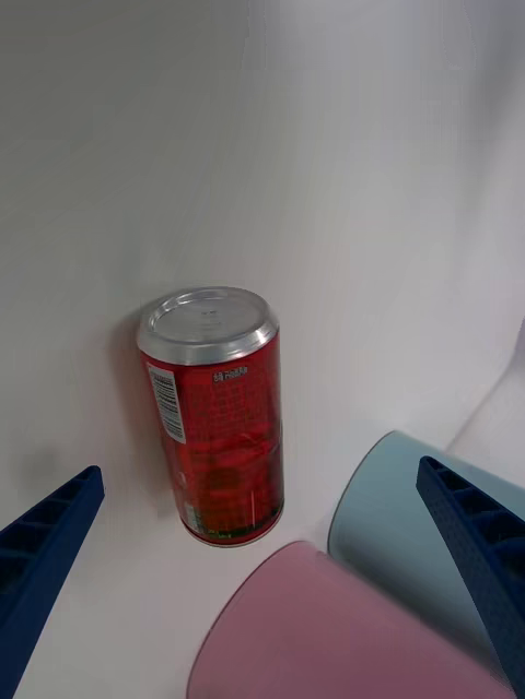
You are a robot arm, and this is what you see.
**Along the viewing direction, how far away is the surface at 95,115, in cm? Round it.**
13 centimeters

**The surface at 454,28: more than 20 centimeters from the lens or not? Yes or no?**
yes

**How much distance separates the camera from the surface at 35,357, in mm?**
141 millimeters

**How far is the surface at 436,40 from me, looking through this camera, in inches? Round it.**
10 inches

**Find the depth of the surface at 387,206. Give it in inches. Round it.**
11 inches

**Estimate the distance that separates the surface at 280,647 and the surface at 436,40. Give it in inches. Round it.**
15 inches

